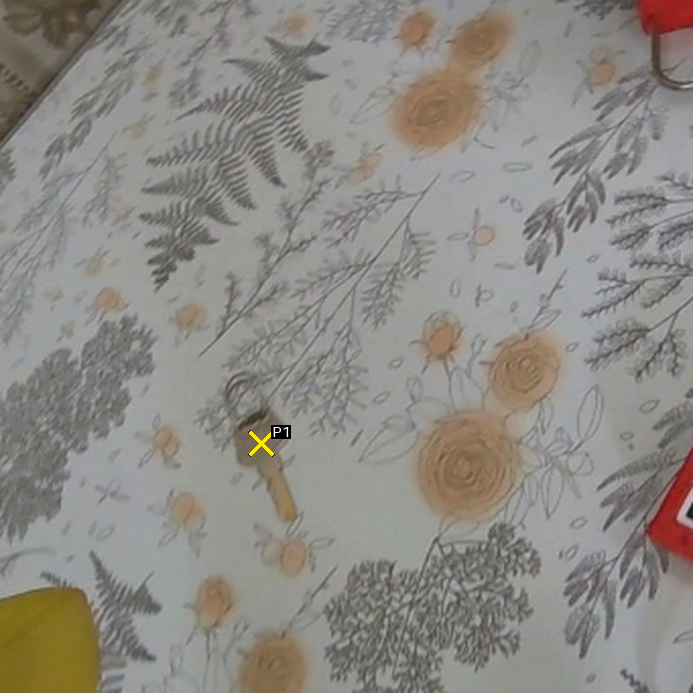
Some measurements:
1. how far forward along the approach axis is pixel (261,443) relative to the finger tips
210 millimeters
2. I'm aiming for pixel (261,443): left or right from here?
Left
